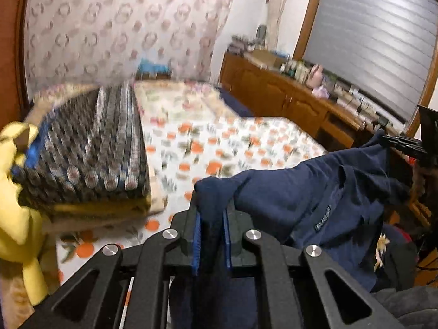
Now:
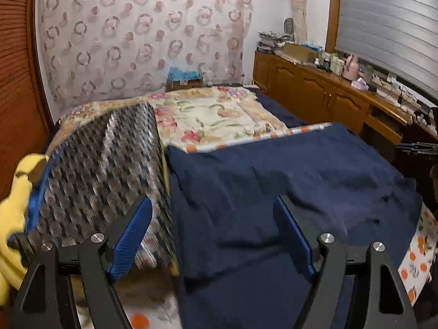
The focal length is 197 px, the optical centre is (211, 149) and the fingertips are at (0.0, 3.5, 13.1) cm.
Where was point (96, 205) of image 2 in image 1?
[89, 152]
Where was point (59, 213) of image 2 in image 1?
[58, 157]
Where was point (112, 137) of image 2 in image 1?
[102, 105]
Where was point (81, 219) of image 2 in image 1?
[78, 162]
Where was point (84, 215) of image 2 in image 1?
[80, 158]
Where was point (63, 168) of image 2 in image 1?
[61, 125]
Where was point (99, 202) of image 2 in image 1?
[93, 150]
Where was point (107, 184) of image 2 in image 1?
[100, 137]
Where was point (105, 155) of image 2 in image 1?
[98, 116]
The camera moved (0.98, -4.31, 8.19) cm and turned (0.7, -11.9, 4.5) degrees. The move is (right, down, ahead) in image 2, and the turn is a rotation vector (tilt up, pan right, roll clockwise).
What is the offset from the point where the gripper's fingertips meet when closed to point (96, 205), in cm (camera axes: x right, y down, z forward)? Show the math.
Match in image 1: (89, 152)
Lens distortion: large, but it mostly cancels out here
Corrected for the turn = (89, 152) rotated by (-0.7, 11.9, -4.5) degrees = (140, 161)
Disparity in x = 140 - 96 = 44 px
Pixels from centre = 140 - 211 = -71 px
Depth = (focal length * move right - pixels from centre * move ahead) / disparity = (197 * 0.98 - (-71) * 8.19) / 44 = (193.06 - (-581.49)) / 44 = 774.55 / 44 = 17.6 cm
Right of the camera: about -12.3 cm
Down from the camera: about 5.9 cm
Offset = (right, down, depth) - fingertips = (-12.3, 5.9, 17.6) - (0.0, 3.5, 13.1) = (-12.3, 2.4, 4.5) cm
If I closed now, would that point be between the fingertips? no
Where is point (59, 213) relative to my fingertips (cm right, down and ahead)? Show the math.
Match in image 1: (58, 157)
Lens distortion: too large to triangulate
Depth by eye: about 15.3 cm
Right of the camera: about -16.1 cm
Down from the camera: about 6.7 cm
Offset = (right, down, depth) - fingertips = (-16.1, 6.7, 15.3) - (0.0, 3.5, 13.1) = (-16.1, 3.2, 2.2) cm
If I closed now, would that point be between the fingertips? no
